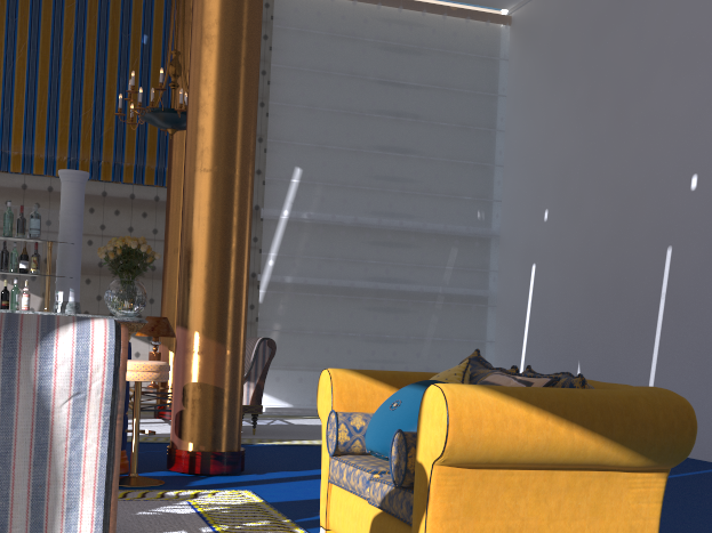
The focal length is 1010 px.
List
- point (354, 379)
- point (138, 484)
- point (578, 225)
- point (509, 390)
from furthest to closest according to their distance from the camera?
1. point (578, 225)
2. point (138, 484)
3. point (354, 379)
4. point (509, 390)

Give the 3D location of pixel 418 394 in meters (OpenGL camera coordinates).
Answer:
(0.27, -0.54, -4.27)

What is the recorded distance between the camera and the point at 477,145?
14.5 meters

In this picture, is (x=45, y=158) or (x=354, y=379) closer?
(x=354, y=379)

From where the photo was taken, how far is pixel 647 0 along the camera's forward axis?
11404 mm

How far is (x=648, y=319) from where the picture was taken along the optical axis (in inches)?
427

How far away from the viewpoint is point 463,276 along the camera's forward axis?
14.3m

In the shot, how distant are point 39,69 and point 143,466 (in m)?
7.08

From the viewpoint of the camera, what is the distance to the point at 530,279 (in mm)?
13495

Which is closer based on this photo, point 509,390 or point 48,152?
point 509,390

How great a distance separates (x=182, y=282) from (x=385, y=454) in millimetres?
3271

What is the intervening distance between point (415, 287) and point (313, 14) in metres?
3.92

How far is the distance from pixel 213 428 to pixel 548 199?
7459 mm

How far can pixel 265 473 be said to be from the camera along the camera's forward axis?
7.23 metres

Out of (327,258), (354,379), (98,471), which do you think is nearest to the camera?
(98,471)

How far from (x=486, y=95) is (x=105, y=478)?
1260 centimetres

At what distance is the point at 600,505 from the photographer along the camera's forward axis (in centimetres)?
367

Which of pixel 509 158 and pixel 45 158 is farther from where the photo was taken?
pixel 509 158

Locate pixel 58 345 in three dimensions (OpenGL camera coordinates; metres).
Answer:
(-0.72, -0.19, -2.46)

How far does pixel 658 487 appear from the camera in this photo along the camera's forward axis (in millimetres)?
3732

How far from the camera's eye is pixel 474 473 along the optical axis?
3.52m

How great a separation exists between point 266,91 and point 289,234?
1.94 m

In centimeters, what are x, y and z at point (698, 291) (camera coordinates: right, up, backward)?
(340, -25, -1005)
